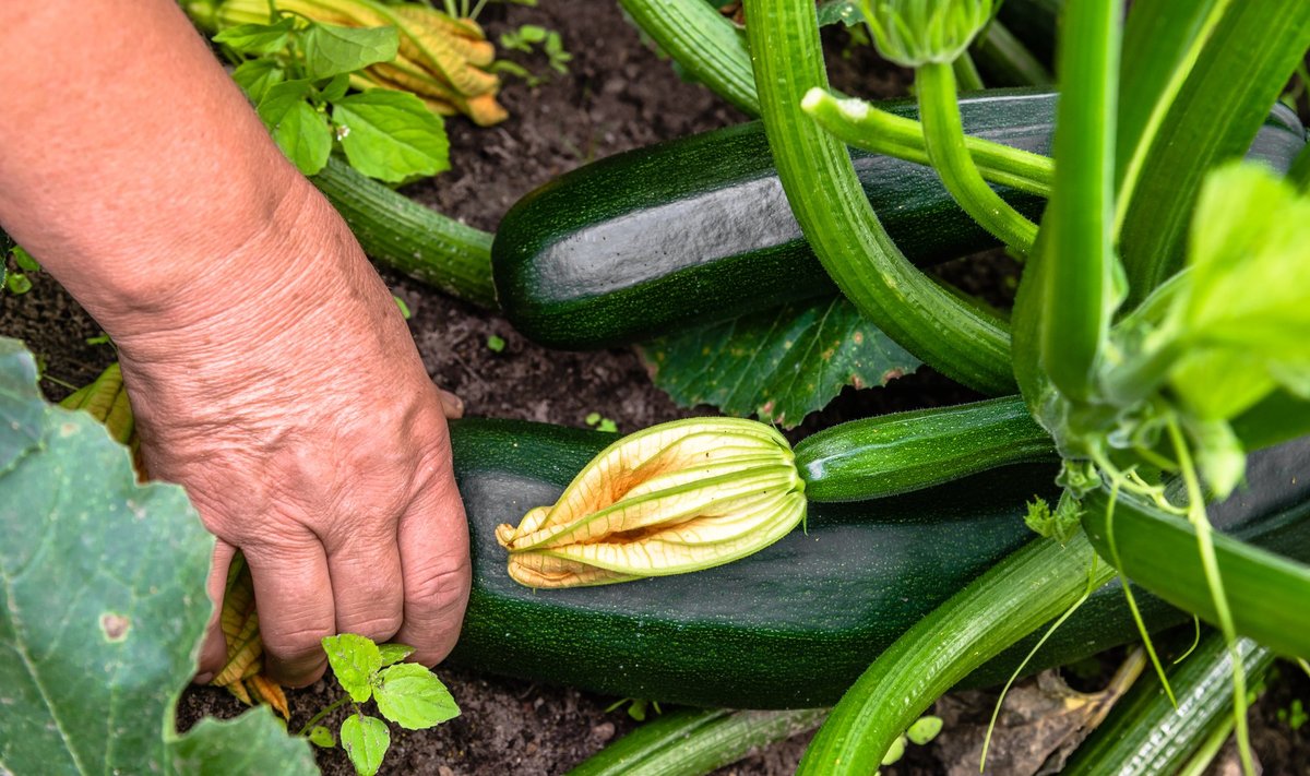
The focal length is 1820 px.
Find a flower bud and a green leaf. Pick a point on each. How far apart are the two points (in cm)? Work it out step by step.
Flower bud: pixel (662, 508), depth ≈ 48.6 cm
Green leaf: pixel (775, 359), depth ≈ 60.0 cm
Offset across the image ≈ 5.6 cm
Depth offset = 60.0 − 48.6 = 11.4 cm
Straight-line distance = √(offset across the image² + depth offset²) = √(5.6² + 11.4²) = 12.7 cm
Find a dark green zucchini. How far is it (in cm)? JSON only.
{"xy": [715, 228], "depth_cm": 55.9}
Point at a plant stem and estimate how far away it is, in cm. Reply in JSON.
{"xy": [913, 144], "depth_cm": 43.4}
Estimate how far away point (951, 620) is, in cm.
49.1
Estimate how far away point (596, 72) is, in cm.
68.7
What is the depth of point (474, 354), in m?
0.623
